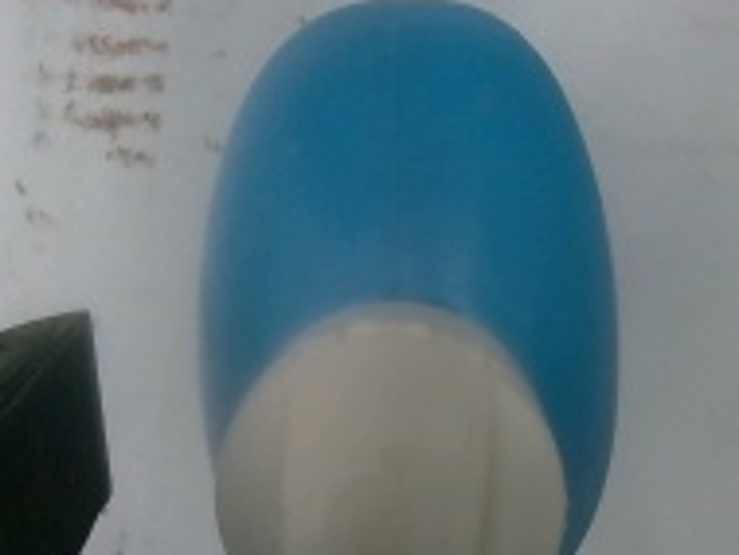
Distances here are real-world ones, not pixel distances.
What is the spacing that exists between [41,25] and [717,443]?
244mm

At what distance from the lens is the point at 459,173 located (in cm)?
8.8

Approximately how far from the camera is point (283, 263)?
8.8 centimetres

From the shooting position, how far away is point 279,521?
6.8cm

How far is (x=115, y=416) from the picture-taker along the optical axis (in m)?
0.28

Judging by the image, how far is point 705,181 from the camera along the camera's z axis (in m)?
0.25

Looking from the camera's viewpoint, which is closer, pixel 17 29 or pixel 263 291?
pixel 263 291

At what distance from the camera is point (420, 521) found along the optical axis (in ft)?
0.21

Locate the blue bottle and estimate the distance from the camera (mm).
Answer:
[408, 240], 85 mm

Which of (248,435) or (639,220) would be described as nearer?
(248,435)

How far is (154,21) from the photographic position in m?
0.25

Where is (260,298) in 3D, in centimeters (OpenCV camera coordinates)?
(-1.1, 0.2, 8.8)

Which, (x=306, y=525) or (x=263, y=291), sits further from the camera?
(x=263, y=291)

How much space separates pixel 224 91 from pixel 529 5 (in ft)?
0.30

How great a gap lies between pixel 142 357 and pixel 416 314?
8.47 inches

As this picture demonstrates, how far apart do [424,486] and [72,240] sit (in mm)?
228

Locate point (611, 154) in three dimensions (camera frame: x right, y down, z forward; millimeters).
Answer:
(72, -36, 251)

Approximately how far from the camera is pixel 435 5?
10.5cm
